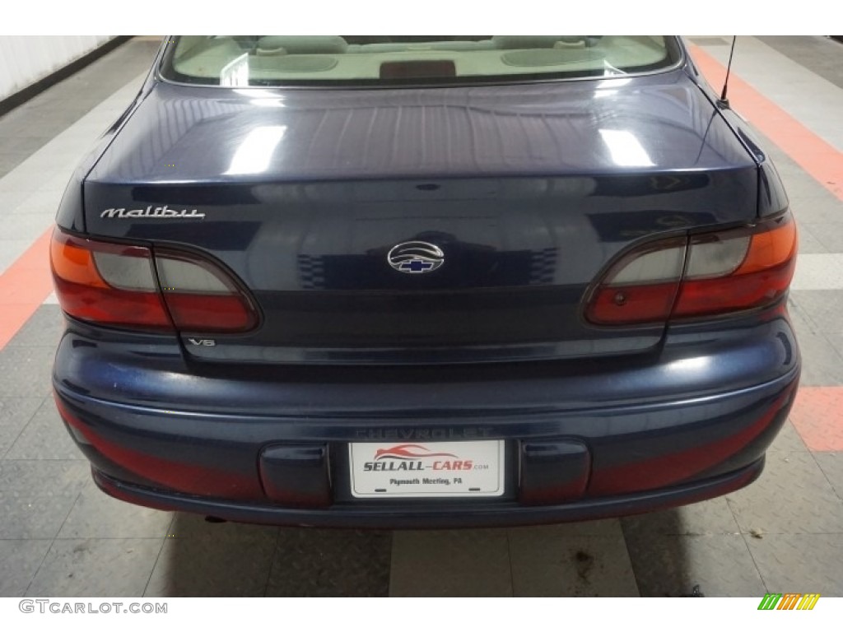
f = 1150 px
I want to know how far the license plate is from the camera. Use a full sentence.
The scene depth at the license plate is 2.45 meters.
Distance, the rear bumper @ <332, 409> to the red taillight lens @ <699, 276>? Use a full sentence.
The Euclidean distance from the rear bumper @ <332, 409> to the red taillight lens @ <699, 276> measures 0.82 meters.
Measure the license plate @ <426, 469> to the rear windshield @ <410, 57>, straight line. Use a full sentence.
The real-world distance between the license plate @ <426, 469> and the rear windshield @ <410, 57> is approximately 1.16 meters.
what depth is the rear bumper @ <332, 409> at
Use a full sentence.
The estimated depth of the rear bumper @ <332, 409> from the camera is 2.39 meters.
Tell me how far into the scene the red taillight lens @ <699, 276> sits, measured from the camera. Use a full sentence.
From where the picture was taken, the red taillight lens @ <699, 276> is about 2.42 meters away.
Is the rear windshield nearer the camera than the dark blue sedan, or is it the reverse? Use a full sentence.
Comparing how far the rear windshield and the dark blue sedan are from the camera, the nearer is the dark blue sedan.
